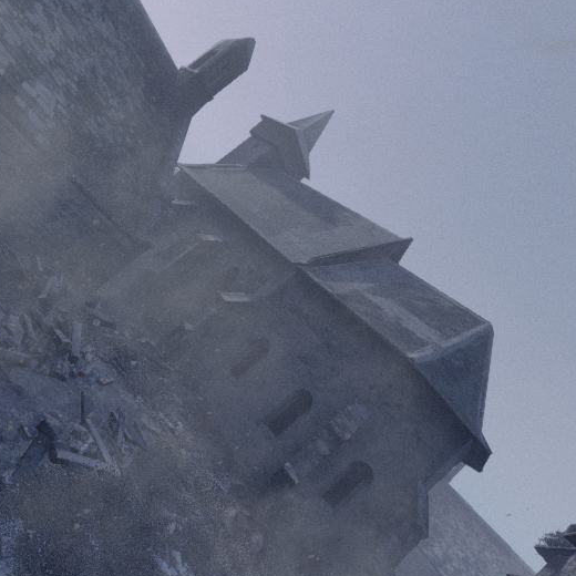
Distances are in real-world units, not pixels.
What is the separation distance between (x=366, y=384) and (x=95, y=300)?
10.9m

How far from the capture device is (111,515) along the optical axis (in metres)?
5.60

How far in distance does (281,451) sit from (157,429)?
4169mm

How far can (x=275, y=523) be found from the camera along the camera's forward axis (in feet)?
36.0

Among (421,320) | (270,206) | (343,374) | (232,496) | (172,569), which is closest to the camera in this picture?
(172,569)

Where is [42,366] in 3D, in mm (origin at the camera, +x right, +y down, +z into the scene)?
(-5210, 1664, 7143)

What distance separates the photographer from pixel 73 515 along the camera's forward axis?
478 centimetres

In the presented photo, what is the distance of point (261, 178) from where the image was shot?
24.8 meters

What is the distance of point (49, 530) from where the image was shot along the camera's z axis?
4.20 metres

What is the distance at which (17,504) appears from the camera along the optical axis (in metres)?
4.47

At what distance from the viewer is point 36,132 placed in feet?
31.6

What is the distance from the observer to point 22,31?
380 inches

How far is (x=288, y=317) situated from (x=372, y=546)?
8213mm

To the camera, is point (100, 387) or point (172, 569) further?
point (100, 387)

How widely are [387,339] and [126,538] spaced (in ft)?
30.3

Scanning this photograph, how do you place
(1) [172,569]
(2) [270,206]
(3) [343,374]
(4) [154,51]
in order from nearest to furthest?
(1) [172,569]
(3) [343,374]
(4) [154,51]
(2) [270,206]

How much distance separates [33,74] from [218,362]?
36.1 feet

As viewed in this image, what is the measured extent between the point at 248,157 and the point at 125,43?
13458 mm

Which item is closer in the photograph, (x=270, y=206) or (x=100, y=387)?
(x=100, y=387)

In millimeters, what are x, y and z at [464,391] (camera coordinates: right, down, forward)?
(6124, 3636, 12550)

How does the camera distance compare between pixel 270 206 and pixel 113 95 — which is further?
pixel 270 206

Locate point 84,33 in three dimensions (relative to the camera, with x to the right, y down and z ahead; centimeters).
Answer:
(-669, -831, 1172)

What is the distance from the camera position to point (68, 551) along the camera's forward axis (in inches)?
175
